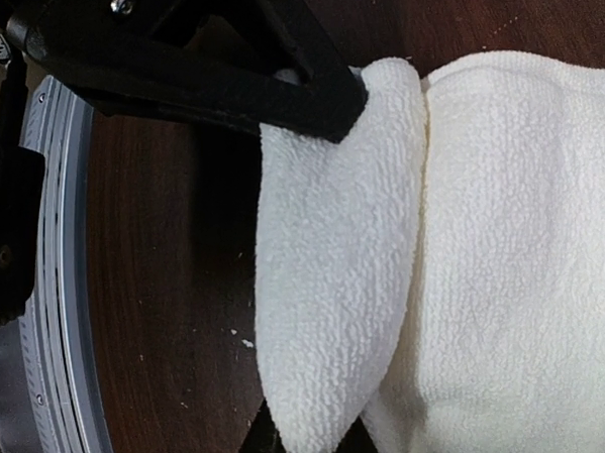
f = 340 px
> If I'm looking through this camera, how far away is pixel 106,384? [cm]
16.5 cm
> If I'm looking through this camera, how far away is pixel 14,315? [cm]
7.9 cm
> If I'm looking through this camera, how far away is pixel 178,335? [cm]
13.5 cm
